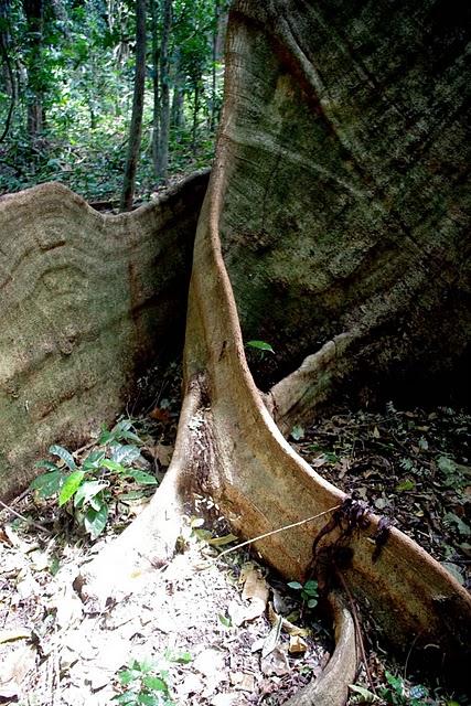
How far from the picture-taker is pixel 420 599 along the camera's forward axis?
2.30 metres

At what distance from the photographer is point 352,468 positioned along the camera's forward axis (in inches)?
131

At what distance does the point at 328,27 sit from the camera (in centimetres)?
365

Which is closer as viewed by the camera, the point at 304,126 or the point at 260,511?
the point at 260,511

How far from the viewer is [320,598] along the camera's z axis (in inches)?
99.2

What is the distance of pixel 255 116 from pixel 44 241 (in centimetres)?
143

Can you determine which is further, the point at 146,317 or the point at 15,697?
the point at 146,317

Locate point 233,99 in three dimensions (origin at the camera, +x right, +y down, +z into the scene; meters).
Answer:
(-0.01, -1.45, 3.70)

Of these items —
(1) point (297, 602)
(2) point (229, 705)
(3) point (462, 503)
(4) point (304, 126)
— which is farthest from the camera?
(4) point (304, 126)

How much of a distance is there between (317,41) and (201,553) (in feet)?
9.29

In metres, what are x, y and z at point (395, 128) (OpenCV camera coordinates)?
(0.91, -1.28, 3.67)

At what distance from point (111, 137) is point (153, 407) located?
704cm

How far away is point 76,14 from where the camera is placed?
964cm

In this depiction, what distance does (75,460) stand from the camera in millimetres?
3369

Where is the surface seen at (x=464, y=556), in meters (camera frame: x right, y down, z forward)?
(1.02, 0.90, 2.86)

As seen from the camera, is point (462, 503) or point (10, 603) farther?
point (462, 503)

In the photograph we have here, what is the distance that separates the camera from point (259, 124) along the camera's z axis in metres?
3.72

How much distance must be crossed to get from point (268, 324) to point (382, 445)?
936mm

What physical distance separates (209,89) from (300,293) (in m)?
6.66

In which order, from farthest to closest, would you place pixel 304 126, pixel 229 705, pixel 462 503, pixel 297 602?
pixel 304 126, pixel 462 503, pixel 297 602, pixel 229 705

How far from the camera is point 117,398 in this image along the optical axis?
3684 millimetres

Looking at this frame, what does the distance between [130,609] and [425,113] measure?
3.01 m

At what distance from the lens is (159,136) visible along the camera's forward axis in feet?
23.9
